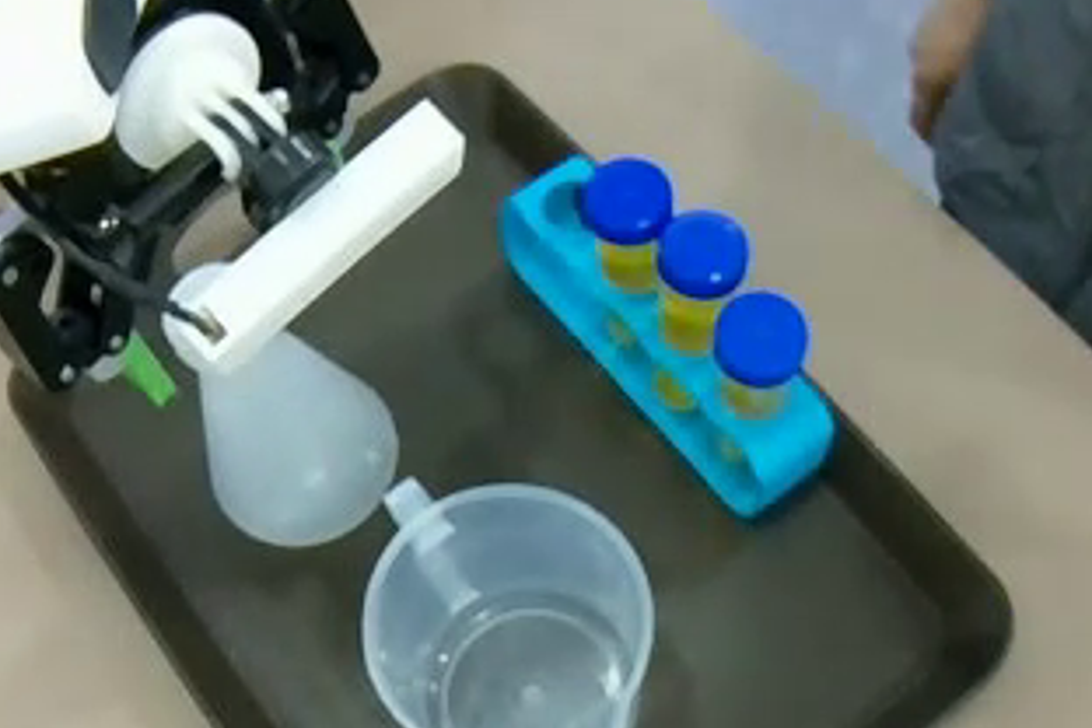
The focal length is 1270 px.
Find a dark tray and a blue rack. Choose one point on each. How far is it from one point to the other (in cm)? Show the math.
Dark tray: pixel (824, 628), depth ≈ 51.9 cm
Blue rack: pixel (754, 460), depth ≈ 48.8 cm
Difference in the image plane ≈ 7.6 cm
Depth difference = 51.9 − 48.8 = 3.1 cm
Total distance = √(difference in the image plane² + depth difference²) = √(7.6² + 3.1²) = 8.2 cm
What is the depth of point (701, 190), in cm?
60.5
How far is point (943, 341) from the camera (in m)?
0.57
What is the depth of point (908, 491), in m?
0.50
